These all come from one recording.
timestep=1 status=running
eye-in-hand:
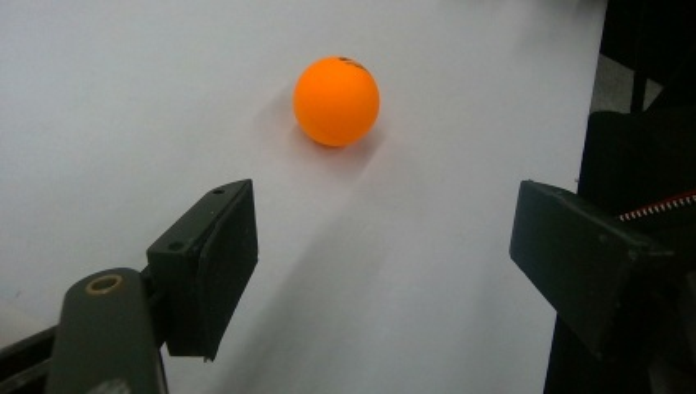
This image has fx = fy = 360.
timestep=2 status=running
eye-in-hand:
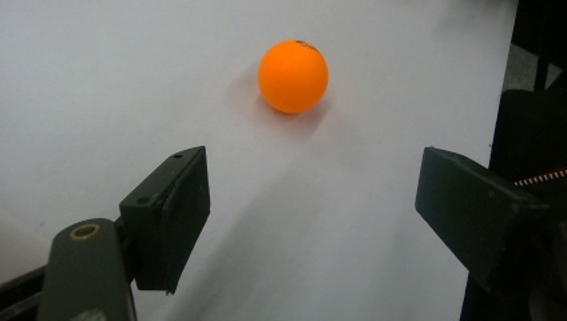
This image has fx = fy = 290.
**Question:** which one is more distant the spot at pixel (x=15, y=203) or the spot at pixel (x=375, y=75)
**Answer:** It's the spot at pixel (x=375, y=75).

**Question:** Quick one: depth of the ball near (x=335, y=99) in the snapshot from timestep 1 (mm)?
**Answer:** Estimated at 150 mm.

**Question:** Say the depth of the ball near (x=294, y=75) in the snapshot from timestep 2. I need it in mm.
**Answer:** Somewhere near 150 mm.

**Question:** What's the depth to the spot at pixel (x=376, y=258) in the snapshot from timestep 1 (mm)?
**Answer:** I'd estimate 155 mm.

